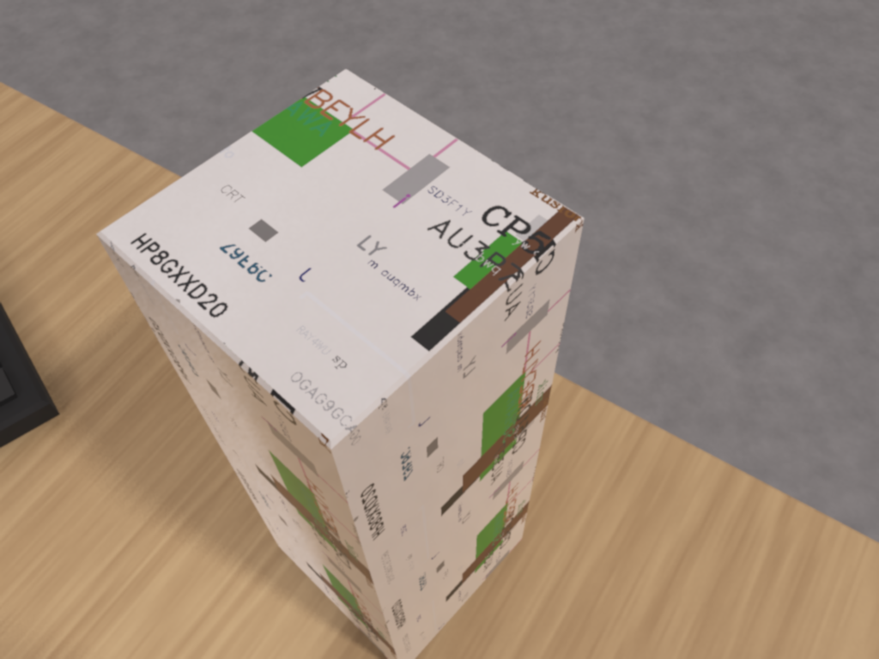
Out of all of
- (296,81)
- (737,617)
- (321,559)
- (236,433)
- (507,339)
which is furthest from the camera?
(296,81)

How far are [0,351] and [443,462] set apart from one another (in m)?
0.259

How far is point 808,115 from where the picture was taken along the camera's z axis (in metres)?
1.719

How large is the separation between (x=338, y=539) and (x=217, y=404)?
4.2cm

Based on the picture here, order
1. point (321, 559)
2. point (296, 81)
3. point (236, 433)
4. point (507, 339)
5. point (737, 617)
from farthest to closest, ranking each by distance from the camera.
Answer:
point (296, 81) → point (737, 617) → point (321, 559) → point (236, 433) → point (507, 339)

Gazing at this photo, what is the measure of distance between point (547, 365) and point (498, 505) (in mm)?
67

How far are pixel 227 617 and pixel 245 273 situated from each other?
193 mm

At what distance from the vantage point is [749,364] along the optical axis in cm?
137.0

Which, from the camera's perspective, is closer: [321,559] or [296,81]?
[321,559]

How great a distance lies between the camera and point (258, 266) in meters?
0.146

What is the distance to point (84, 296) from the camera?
1.240 feet

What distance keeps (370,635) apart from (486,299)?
0.581 feet

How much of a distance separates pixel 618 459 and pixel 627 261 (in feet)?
4.025

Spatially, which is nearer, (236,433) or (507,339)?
(507,339)

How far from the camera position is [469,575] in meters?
0.269

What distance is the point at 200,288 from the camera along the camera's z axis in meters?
0.144

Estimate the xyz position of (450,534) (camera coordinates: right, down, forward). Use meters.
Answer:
(0.003, 0.056, 0.216)

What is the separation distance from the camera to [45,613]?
29.5 cm

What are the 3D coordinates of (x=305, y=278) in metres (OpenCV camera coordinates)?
(-0.025, -0.009, 0.145)

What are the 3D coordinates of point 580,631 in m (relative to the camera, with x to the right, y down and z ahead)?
(0.052, 0.110, 0.287)

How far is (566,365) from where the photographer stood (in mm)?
1377

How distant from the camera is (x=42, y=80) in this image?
184.3cm

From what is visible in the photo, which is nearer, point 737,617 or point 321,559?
point 321,559
